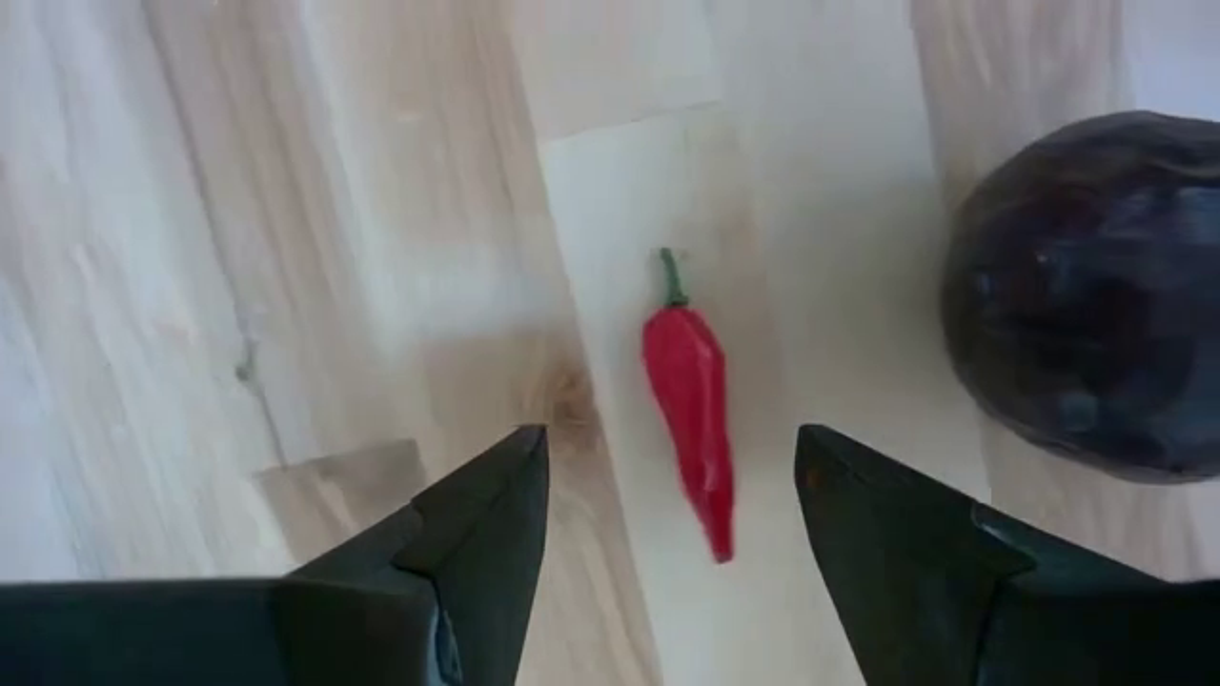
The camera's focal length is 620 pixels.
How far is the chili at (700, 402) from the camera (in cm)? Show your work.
True size ≈ 1.4 cm
Opposite edges: (663, 415), (725, 395)
Size in the image = √((725 - 663)² + (415 - 395)²) = 65 px
Distance from the camera = focal length × true size / size in the image = 620 × 1.4 / 65 = 13.4 cm
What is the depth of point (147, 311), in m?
0.14
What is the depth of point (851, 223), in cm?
14.0
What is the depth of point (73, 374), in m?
0.14
